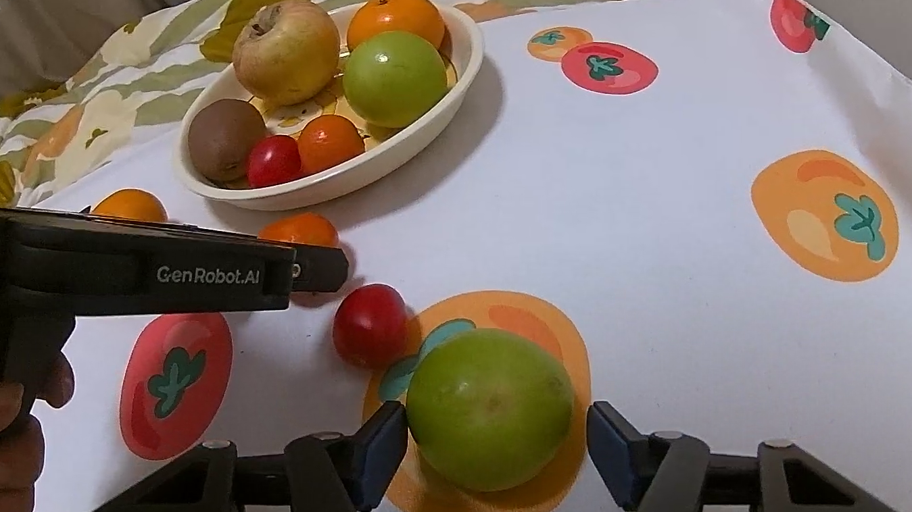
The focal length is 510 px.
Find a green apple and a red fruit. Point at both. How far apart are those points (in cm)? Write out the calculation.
Green apple: at (491, 402), depth ≈ 12.5 cm
Red fruit: at (370, 317), depth ≈ 18.5 cm
Gap across the image ≈ 4.9 cm
Depth gap = 18.5 - 12.5 = 6.0 cm
Total distance = √(gap across the image² + depth gap²) = √(4.9² + 6.0²) = 7.7 cm
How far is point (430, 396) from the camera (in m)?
0.131
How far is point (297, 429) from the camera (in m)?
0.189
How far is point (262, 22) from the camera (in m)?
0.266
